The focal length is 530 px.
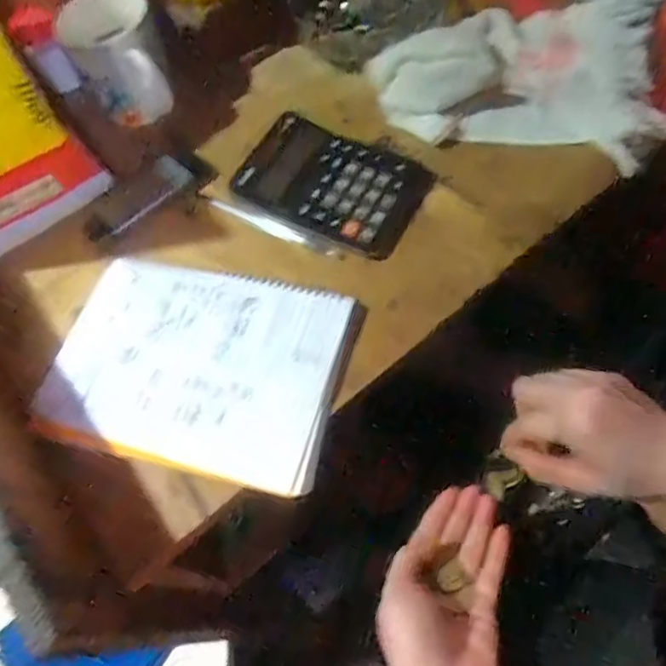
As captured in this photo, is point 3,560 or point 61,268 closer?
point 3,560

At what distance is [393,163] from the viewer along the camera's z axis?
1.462 feet

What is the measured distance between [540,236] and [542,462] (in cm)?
17.3

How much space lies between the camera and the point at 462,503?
403mm

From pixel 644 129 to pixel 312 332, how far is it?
330mm

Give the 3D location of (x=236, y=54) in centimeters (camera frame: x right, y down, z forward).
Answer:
(-9.6, -27.7, 52.8)

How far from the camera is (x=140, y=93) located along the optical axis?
0.483m

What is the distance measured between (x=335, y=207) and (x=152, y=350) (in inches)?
7.23

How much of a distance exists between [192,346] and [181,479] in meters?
0.095

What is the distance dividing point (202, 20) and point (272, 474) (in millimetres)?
431

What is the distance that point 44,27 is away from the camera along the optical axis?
1.616ft

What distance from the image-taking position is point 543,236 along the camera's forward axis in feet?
1.354

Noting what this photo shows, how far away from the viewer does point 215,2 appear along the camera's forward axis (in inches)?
19.39

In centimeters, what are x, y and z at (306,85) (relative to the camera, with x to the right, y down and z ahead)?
(-2.7, -24.5, 52.4)

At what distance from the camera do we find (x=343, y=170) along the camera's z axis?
0.448m

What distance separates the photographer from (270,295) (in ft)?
1.320

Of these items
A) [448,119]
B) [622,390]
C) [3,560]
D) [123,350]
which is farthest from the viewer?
[448,119]

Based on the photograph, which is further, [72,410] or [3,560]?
[72,410]

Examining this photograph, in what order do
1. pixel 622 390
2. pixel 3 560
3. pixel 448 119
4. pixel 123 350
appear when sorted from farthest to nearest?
pixel 448 119 > pixel 123 350 > pixel 622 390 > pixel 3 560

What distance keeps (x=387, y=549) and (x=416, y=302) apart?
270mm

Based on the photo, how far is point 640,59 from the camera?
42.1 centimetres

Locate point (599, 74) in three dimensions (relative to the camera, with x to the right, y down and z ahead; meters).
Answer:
(0.221, -0.215, 0.439)

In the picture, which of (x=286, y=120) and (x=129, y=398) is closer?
(x=129, y=398)
